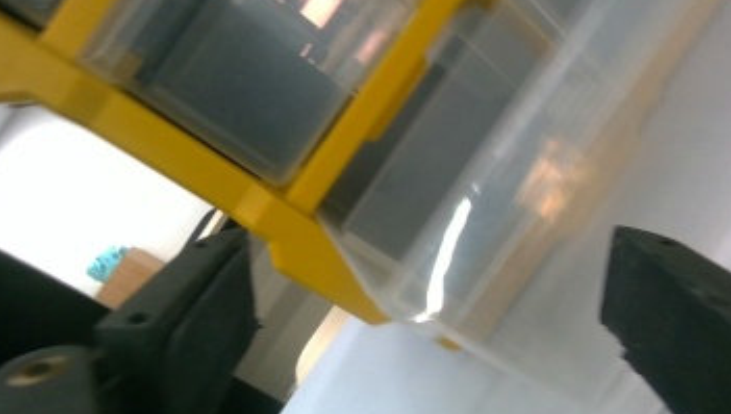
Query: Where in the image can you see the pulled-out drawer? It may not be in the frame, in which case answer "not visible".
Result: (525, 173)
